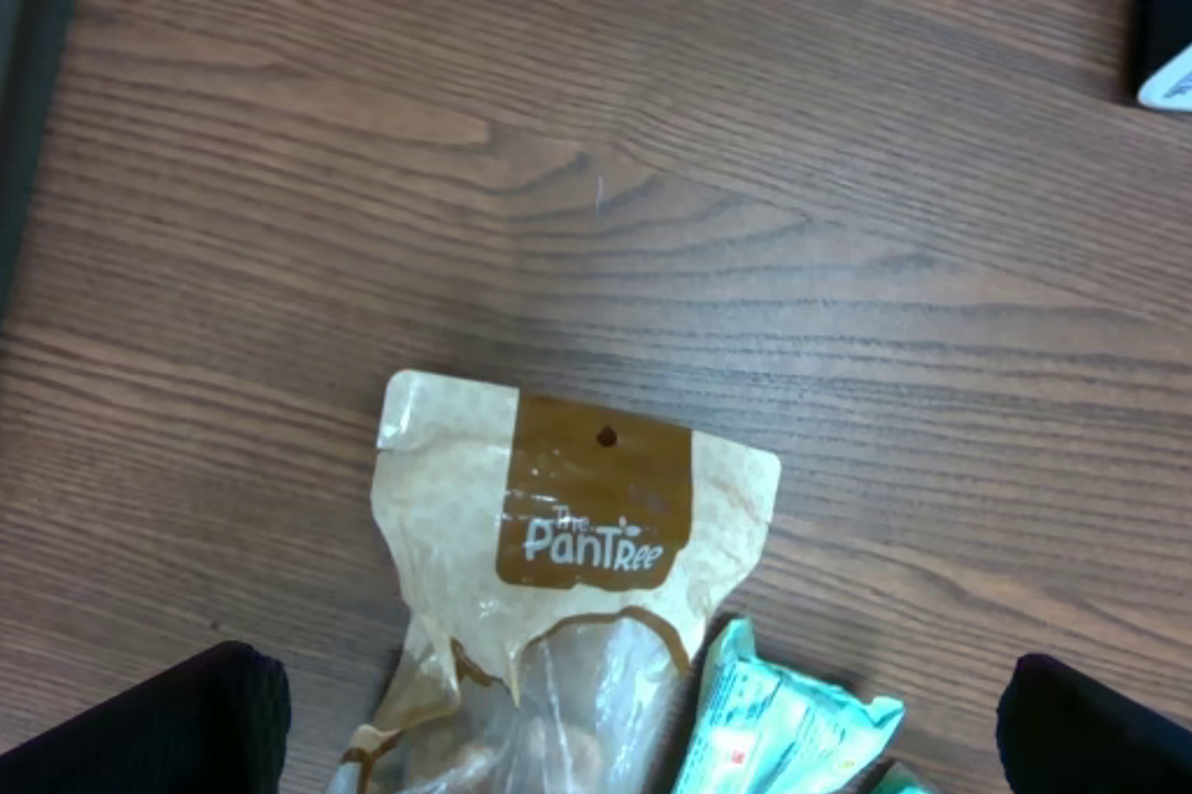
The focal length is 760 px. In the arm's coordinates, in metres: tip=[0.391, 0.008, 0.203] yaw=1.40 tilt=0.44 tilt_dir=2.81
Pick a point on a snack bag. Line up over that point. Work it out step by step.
Snack bag: at (573, 515)
Spot straight below the gripper: (596, 513)
Offset right in the image ≈ -0.008 m
Offset up in the image ≈ 0.000 m
Image right, in the arm's axes = (cos(yaw), sin(yaw)) = (cos(1.40), sin(1.40)) = (0.170, 0.985)
Image up, in the arm's axes = (-sin(yaw), cos(yaw)) = (-0.985, 0.170)
Move = offset right × image right + offset up × image up = -0.008 × (0.170, 0.985) + 0.000 × (-0.985, 0.170) = (-0.001, -0.008) m
Target = tip + move = (0.391, 0.008) + (-0.001, -0.008) = (0.390, 0.000) m
Length of the move = √((-0.001)² + (-0.008)²) = 0.008 m
Lined up already (within 0.02 m)? 0.008 < 0.02, so yes
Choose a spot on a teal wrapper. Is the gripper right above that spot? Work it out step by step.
Teal wrapper: at (785, 736)
Spot straight below the gripper: (596, 513)
Offset right in the image ≈ 0.071 m
Offset up in the image ≈ -0.085 m
Image right, in the arm's axes = (cos(yaw), sin(yaw)) = (cos(1.40), sin(1.40)) = (0.170, 0.985)
Image up, in the arm's axes = (-sin(yaw), cos(yaw)) = (-0.985, 0.170)
Move = offset right × image right + offset up × image up = 0.071 × (0.170, 0.985) + (-0.085) × (-0.985, 0.170) = (0.096, 0.055) m
Target = tip + move = (0.391, 0.008) + (0.096, 0.055) = (0.487, 0.063) m
Length of the move = √(0.096² + 0.055²) = 0.111 m
Lined up (within 0.02 m)? 0.111 ≥ 0.02, so no
